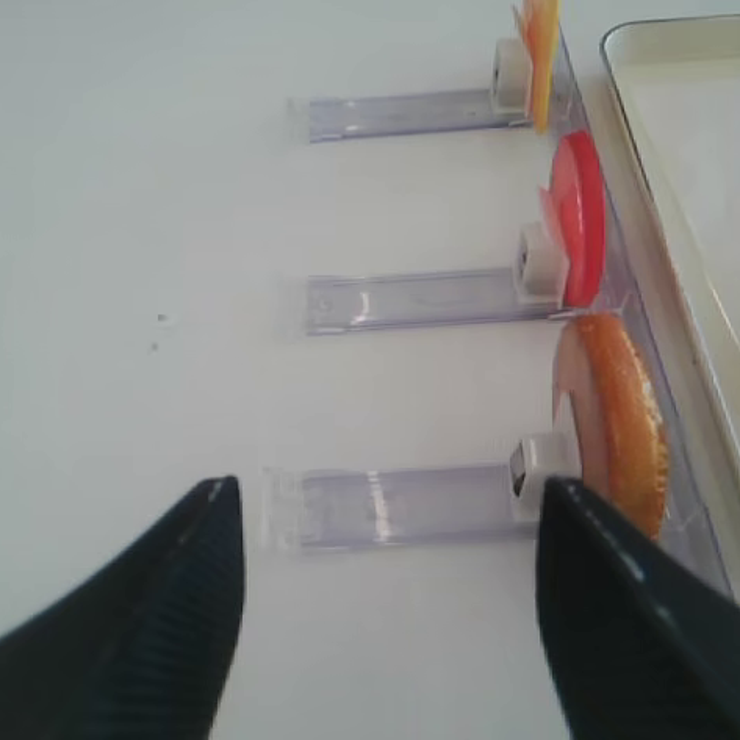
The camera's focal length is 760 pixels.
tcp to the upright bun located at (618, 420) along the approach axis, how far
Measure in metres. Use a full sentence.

Depth-wise, along the approach, the upright bun located at (618, 420) lies in front of the fingers by 0.113 m.

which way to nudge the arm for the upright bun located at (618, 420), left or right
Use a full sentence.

In this image, the upright bun located at (618, 420) sits on the gripper's right.

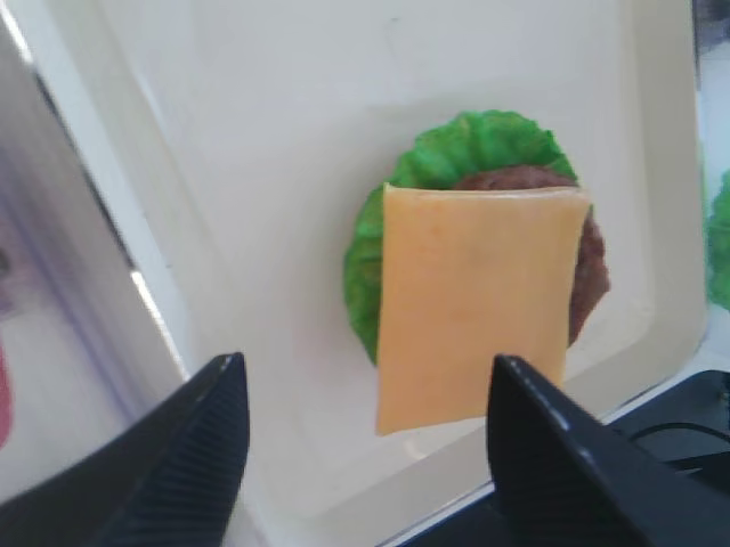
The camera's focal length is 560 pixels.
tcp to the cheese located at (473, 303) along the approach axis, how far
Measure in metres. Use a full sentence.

Depth-wise, along the approach, the cheese located at (473, 303) lies in front of the fingers by 0.072 m.

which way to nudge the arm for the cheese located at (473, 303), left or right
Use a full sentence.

In this image, the cheese located at (473, 303) sits on the gripper's right.

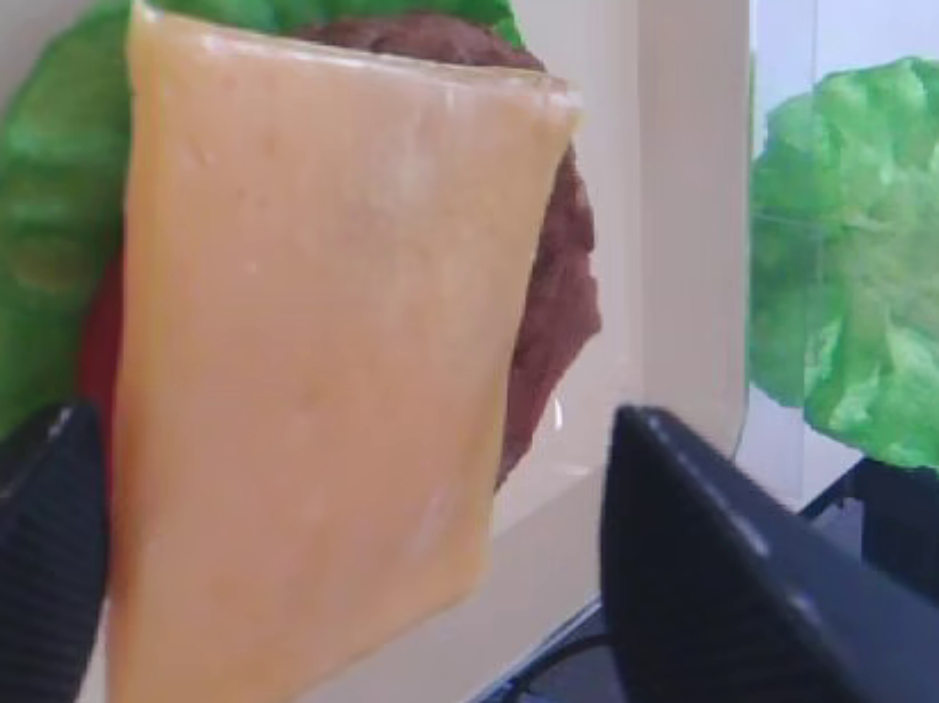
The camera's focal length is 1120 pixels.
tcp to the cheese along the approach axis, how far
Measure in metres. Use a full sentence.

Depth-wise, along the approach, the cheese lies in front of the fingers by 0.012 m.

